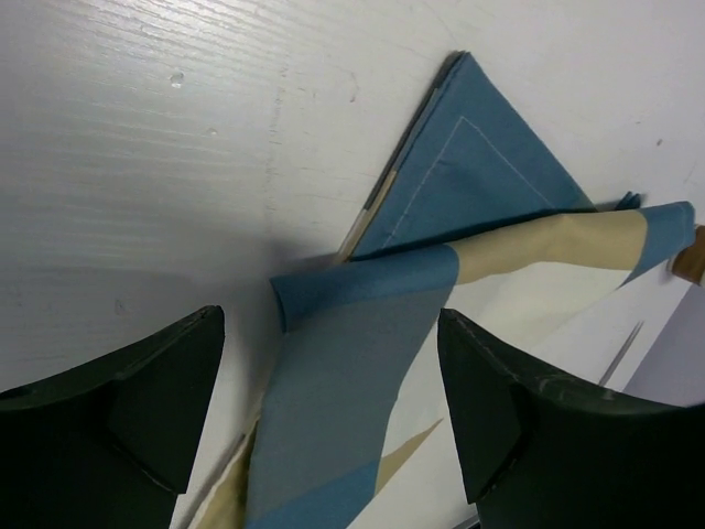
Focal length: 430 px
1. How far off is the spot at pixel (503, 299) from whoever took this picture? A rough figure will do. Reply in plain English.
The spot at pixel (503, 299) lies at roughly 297 mm from the camera.
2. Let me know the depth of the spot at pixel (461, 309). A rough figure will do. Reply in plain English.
In camera coordinates, the spot at pixel (461, 309) has a depth of 259 mm.
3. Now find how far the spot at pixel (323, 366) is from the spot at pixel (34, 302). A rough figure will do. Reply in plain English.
Taking depth into account, the spot at pixel (34, 302) and the spot at pixel (323, 366) are 119 mm apart.
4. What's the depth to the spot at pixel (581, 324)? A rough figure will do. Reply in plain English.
Looking through the camera, the spot at pixel (581, 324) is about 447 mm away.
